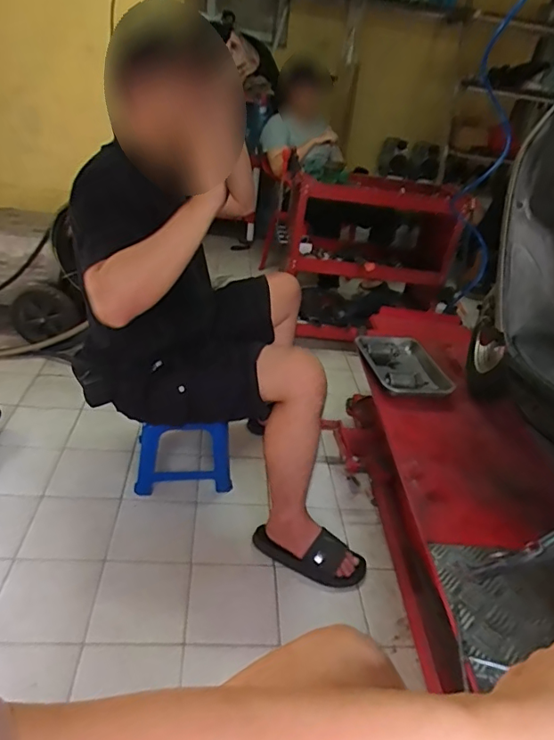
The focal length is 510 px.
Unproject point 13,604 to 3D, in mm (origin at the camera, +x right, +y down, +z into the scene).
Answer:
(-559, 499, 1074)

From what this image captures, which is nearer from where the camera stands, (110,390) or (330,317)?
(110,390)

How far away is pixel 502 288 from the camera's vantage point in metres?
1.014

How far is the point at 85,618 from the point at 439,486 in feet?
2.614

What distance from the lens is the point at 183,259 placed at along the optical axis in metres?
0.898

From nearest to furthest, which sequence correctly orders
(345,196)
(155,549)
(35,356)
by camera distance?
(155,549) < (35,356) < (345,196)

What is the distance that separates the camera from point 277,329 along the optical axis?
5.085 feet

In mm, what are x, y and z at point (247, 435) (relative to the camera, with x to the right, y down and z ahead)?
(-100, 220, 1696)

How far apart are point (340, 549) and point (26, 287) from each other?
148.8 cm

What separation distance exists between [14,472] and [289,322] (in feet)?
2.930

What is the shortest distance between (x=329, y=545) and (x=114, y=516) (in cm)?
54.9

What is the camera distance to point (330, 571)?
3.892 ft

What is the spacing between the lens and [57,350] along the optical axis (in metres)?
1.903

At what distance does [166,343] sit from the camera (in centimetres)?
110.3

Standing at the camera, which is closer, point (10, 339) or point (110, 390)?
point (110, 390)

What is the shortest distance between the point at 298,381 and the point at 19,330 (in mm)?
1493

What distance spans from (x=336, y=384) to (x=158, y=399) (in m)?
0.991

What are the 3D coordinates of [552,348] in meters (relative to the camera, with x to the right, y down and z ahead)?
(0.559, -0.044, 1.026)

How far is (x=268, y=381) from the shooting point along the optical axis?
1069 millimetres

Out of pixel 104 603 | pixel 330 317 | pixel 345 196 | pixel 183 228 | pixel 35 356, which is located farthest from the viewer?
pixel 330 317

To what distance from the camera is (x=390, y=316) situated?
72.41 inches

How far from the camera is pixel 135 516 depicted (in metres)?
1.297
